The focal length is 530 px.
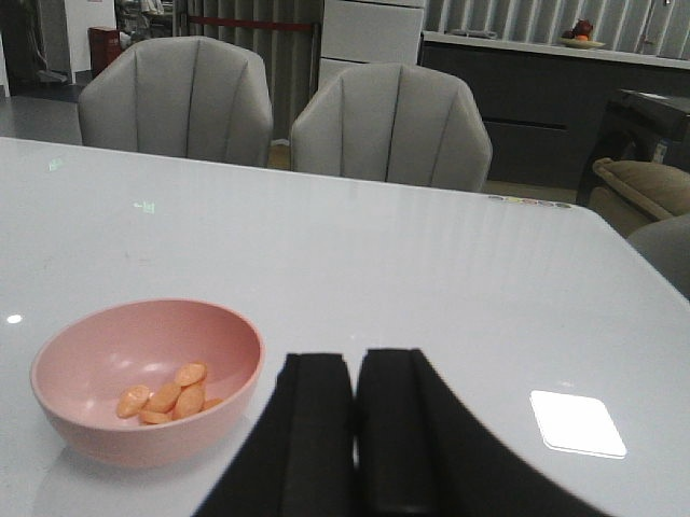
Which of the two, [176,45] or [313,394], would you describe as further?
[176,45]

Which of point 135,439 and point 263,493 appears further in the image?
point 135,439

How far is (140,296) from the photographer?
0.52m

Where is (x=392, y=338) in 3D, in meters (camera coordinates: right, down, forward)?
(0.049, 0.086, 0.494)

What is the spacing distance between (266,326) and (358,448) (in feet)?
1.30

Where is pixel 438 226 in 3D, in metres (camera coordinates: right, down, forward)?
(0.141, -0.028, 0.771)

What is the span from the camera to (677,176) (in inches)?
58.32

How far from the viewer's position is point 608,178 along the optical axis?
5.379ft

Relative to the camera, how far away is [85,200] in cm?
72.2

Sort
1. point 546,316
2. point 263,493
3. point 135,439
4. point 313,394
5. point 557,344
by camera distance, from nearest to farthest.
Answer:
point 263,493
point 313,394
point 135,439
point 557,344
point 546,316

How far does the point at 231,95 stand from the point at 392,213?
772 millimetres

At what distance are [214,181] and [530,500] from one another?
82.3 centimetres

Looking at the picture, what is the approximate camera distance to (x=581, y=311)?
58.6cm

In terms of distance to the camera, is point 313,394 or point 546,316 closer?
point 313,394

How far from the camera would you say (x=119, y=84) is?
1361mm

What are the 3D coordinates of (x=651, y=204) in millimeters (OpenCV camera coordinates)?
(816, -111, 1406)

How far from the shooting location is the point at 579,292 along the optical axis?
627mm

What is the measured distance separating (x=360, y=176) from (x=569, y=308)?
869mm

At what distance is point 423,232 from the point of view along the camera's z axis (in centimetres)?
74.7

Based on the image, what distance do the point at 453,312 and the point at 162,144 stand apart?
1126mm

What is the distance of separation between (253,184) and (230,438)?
0.55 m

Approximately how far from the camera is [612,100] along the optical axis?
2.21m

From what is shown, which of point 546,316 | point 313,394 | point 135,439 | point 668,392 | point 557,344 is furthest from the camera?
point 546,316
